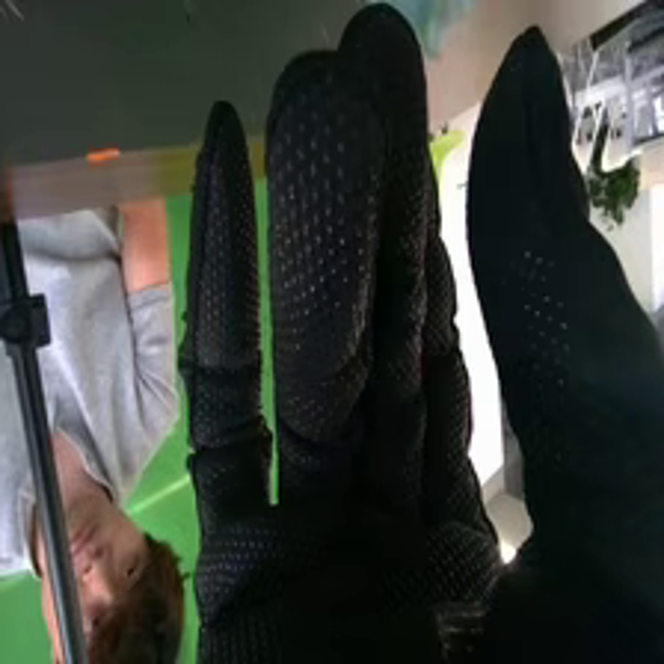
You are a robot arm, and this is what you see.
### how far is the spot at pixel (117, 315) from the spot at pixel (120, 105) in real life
534 mm

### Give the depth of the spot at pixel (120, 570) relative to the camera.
613 mm

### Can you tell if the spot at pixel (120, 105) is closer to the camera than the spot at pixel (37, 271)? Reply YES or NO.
YES

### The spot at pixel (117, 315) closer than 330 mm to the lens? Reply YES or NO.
NO

